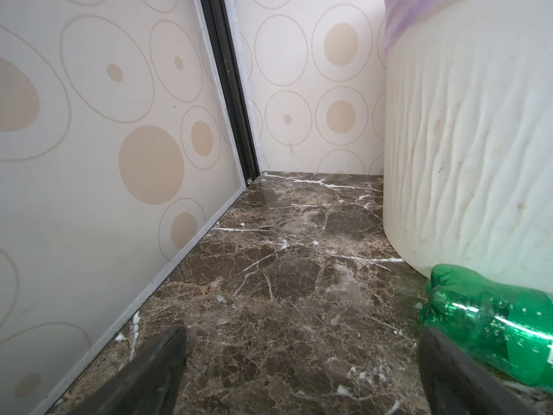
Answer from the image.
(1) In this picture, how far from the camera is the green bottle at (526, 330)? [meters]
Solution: 0.15 meters
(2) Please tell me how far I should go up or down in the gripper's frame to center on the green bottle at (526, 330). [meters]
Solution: down 0.04 meters
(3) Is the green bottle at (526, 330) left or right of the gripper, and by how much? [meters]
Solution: right 0.14 meters
